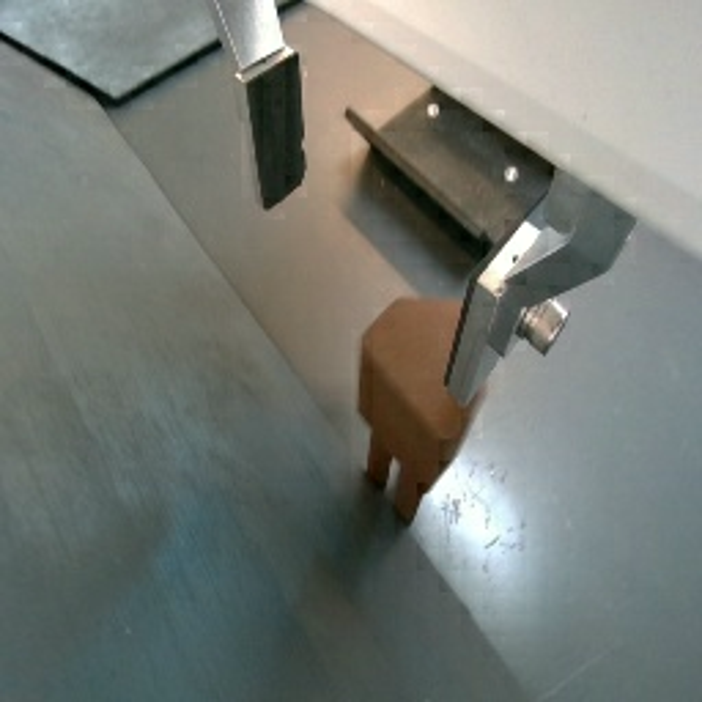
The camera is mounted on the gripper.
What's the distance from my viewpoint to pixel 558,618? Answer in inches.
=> 7.9 inches
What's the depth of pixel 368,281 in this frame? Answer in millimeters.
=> 285 millimeters
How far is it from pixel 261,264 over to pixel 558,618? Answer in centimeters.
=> 23.0 centimeters
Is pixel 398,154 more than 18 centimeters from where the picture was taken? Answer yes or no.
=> yes
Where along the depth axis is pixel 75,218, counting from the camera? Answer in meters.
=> 0.223 meters
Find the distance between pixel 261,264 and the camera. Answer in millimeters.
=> 293 millimeters
